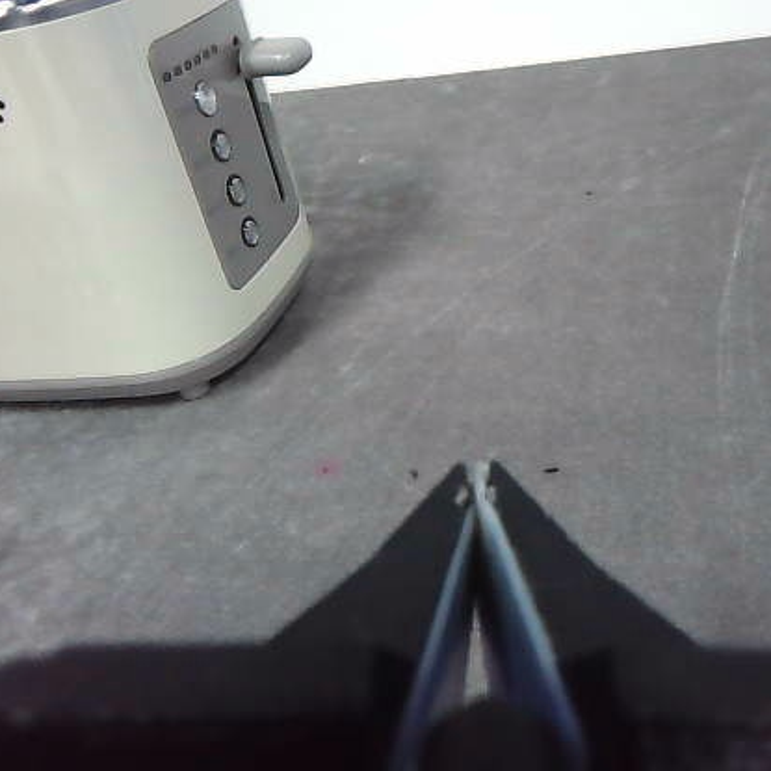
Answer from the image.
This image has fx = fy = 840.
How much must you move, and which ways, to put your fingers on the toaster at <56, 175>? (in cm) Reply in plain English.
Relative to the gripper's fingertips, the toaster at <56, 175> is positioned 16 cm to the left, 1 cm up and 21 cm forward.
